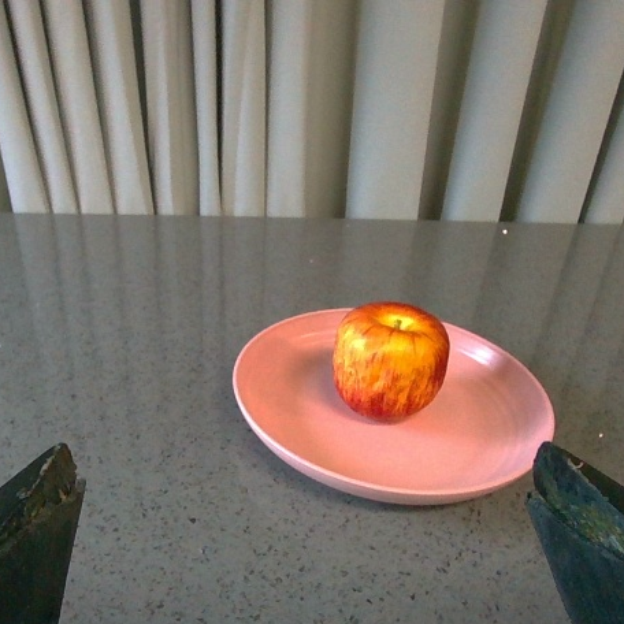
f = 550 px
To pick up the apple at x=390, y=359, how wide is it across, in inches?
Best guess: 2.6 in.
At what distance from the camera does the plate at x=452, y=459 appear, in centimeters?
About 31.5 cm from the camera.
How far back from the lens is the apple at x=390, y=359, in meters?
It's 0.308 m away.
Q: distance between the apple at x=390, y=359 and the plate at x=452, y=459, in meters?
About 0.070 m apart.
